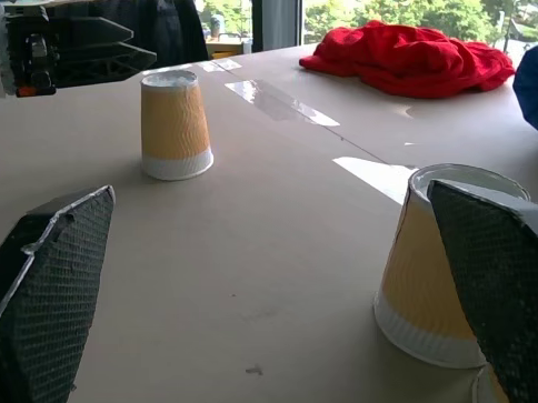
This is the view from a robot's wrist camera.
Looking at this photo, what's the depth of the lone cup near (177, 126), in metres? 0.371 metres
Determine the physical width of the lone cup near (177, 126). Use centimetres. 5.9 centimetres
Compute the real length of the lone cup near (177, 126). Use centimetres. 9.8 centimetres
